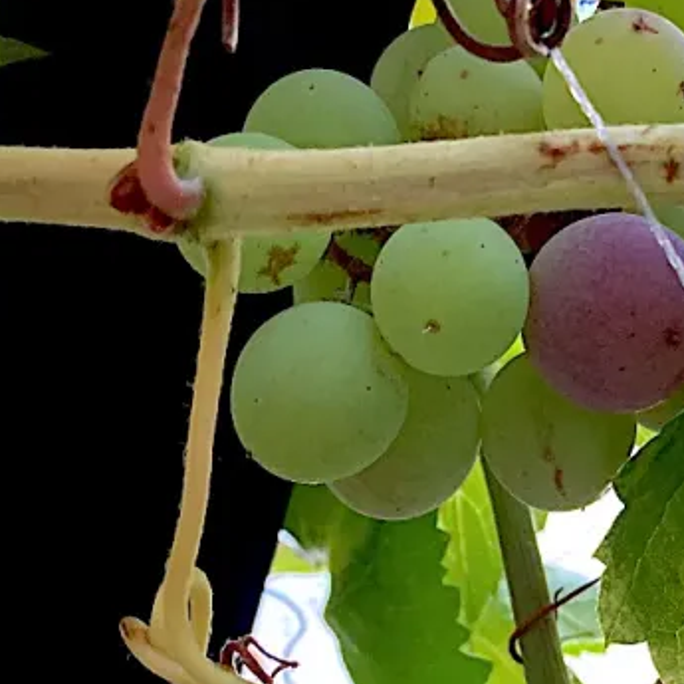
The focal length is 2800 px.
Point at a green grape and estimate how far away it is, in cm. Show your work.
Position in the image: (318, 393)
Edges: (296, 480), (340, 304)
Size in pixels = sqrt((340 - 296)^2 + (480 - 304)^2) = 181 px
Actual size ≈ 1.5 cm
Depth = focal length * actual size / size in pixels = 2800 * 1.5 / 181 = 23.2 cm
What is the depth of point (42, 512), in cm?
29.1
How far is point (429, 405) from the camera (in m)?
0.252
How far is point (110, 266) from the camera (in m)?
0.276
